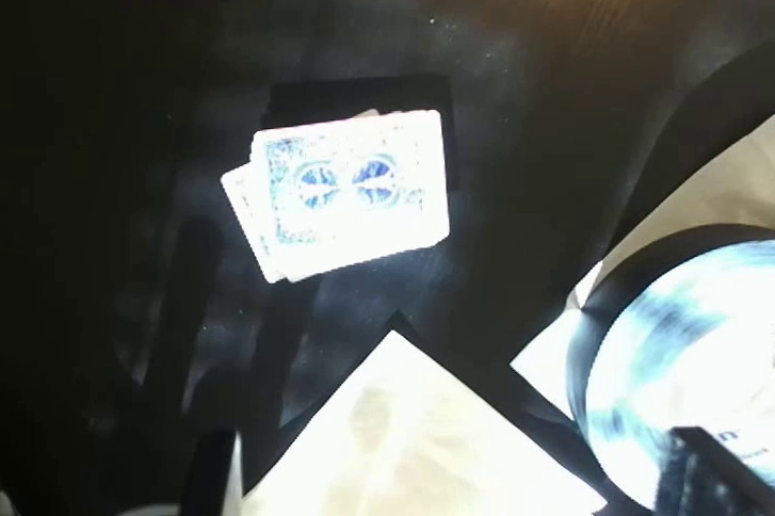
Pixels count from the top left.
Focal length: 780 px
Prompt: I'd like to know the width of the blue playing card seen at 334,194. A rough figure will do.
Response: Around 0.09 meters.

